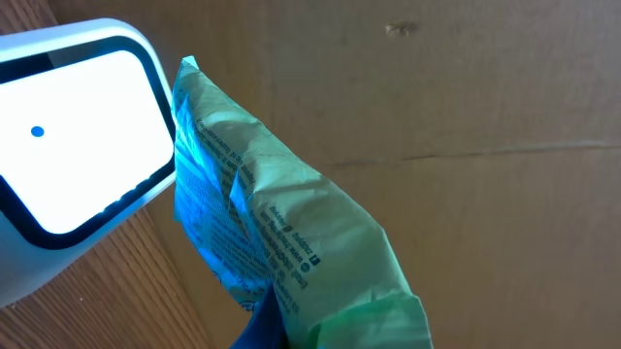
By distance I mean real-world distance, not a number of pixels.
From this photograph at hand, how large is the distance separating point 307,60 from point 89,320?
23.2 cm

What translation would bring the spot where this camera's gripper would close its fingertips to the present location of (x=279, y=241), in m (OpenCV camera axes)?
(-0.006, -0.019, -0.022)

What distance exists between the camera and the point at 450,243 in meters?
0.296

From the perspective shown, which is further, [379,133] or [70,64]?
[379,133]

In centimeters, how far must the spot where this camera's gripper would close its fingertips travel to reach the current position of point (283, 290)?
2.9

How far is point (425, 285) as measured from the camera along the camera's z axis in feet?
1.068

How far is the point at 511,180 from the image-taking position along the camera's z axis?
258mm

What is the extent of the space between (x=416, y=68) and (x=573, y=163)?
150mm

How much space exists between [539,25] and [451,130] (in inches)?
3.32

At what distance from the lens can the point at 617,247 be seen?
0.279 metres

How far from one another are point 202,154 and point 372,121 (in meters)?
0.172

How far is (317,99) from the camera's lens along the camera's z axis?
0.239m

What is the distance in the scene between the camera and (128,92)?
149 millimetres

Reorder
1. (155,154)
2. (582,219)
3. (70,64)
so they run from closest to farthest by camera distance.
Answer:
(70,64) < (155,154) < (582,219)

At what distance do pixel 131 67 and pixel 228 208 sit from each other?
0.102 meters

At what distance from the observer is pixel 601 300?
1.017 ft

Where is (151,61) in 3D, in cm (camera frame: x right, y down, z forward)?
(-7.9, -5.7, 15.9)

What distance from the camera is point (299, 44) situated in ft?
0.723

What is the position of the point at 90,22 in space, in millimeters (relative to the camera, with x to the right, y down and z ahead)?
(-93, -64, 134)

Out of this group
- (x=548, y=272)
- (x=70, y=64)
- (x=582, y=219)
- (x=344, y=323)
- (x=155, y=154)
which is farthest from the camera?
(x=548, y=272)

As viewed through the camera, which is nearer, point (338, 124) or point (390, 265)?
point (390, 265)

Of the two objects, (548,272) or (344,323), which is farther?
(548,272)

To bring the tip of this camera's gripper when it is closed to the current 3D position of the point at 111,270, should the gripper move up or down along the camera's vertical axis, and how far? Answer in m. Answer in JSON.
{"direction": "down", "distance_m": 0.037}

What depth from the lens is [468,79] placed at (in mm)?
223

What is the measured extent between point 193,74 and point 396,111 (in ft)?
0.551

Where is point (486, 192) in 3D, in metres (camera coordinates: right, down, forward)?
(0.152, 0.017, 0.266)

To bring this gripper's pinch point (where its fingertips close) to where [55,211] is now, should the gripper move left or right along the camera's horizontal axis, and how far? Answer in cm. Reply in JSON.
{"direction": "left", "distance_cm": 10.1}
